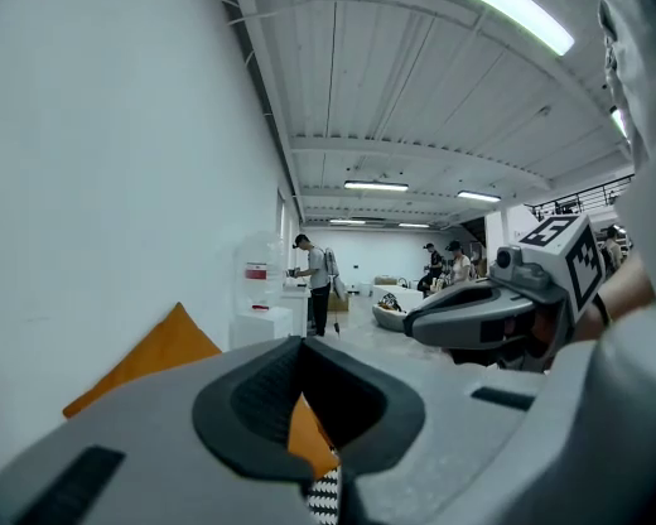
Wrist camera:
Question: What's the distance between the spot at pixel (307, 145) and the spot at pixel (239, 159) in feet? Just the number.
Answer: 5.2

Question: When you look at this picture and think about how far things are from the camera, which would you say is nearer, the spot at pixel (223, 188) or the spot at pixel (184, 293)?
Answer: spot at pixel (184, 293)

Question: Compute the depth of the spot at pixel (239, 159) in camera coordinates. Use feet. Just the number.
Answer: 4.0

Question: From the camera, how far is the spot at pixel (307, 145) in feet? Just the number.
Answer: 8.0

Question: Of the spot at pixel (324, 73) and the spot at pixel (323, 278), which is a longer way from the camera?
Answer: spot at pixel (323, 278)

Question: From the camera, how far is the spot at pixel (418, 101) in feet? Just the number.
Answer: 5.6

